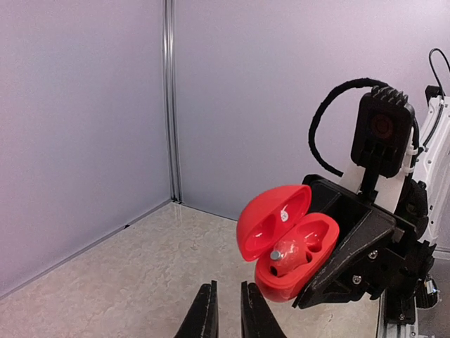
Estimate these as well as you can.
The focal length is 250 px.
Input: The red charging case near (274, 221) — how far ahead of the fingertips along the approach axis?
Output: About 2 centimeters
